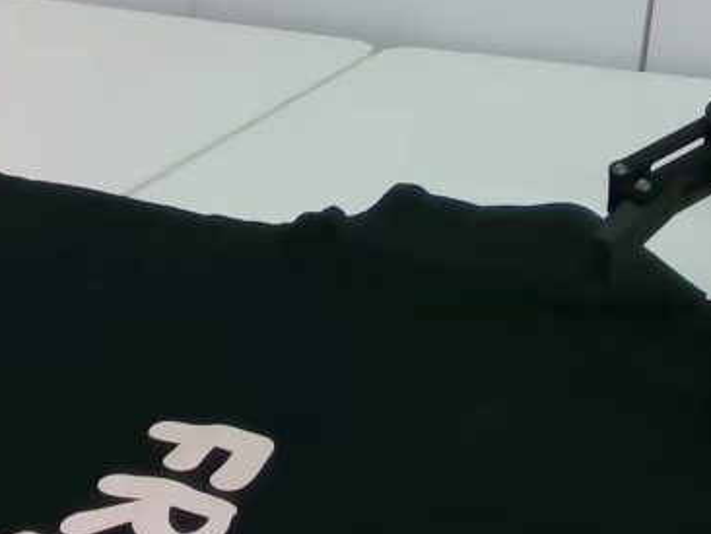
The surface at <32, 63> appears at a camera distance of 831 mm.
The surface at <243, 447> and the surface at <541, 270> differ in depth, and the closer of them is the surface at <243, 447>.
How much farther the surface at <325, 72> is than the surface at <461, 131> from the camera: 109 mm.
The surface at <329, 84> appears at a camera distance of 805 mm.
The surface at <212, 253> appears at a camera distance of 538 mm.
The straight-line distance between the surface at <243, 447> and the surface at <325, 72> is 471 mm.
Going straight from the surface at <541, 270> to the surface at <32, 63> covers 459 mm.
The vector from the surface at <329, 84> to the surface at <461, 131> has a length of 128 mm.
